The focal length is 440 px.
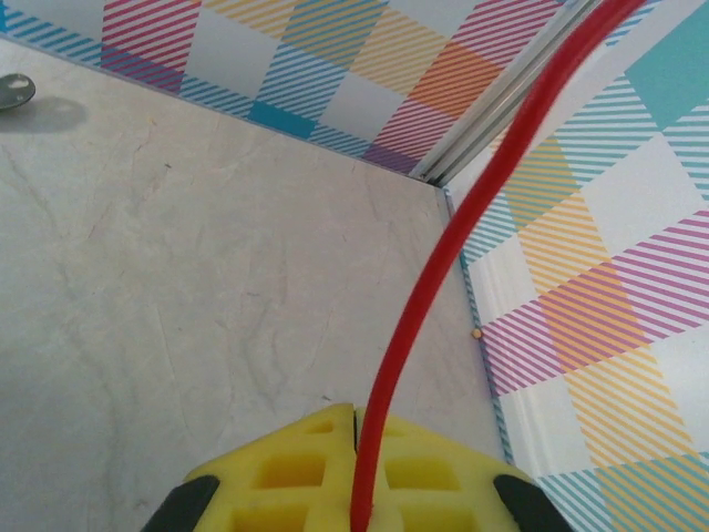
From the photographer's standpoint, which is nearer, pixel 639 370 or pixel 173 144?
pixel 639 370

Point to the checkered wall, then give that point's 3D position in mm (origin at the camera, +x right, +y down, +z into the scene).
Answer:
(598,333), at (239, 63, 413)

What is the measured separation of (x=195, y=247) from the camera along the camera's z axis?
1.292 feet

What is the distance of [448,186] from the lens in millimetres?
660

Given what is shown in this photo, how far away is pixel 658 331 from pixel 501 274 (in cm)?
18.9

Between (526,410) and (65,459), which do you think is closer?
(65,459)

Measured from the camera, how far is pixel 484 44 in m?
0.51

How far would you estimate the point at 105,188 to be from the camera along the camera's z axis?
0.38 meters

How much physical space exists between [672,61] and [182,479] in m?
0.55

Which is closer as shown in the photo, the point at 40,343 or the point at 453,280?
the point at 40,343

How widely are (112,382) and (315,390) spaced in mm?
159

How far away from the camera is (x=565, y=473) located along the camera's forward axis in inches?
16.24

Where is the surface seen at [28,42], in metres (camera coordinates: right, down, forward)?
(-0.345, -0.242, 0.464)

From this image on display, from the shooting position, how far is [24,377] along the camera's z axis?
286 millimetres

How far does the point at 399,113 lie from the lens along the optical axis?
0.59 m

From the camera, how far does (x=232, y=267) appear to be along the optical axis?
0.40m

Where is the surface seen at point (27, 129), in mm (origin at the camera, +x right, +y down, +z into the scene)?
(-276, -119, 370)

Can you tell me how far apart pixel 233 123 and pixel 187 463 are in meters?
0.35
